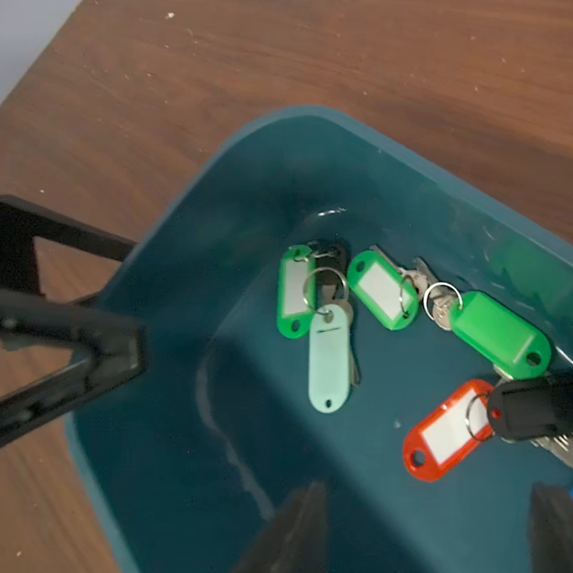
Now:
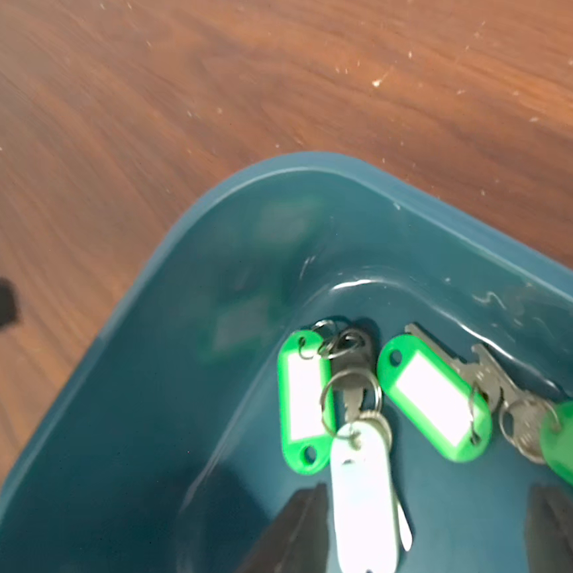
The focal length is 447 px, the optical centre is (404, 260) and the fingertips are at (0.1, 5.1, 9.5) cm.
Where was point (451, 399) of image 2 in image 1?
[394, 291]
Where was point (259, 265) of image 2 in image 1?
[270, 196]
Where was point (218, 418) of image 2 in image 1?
[222, 309]
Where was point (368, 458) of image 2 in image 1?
[335, 328]
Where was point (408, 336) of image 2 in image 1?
[370, 251]
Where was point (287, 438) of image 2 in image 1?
[281, 314]
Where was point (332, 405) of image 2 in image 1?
[314, 293]
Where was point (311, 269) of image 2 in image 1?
[306, 204]
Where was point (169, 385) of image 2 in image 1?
[192, 277]
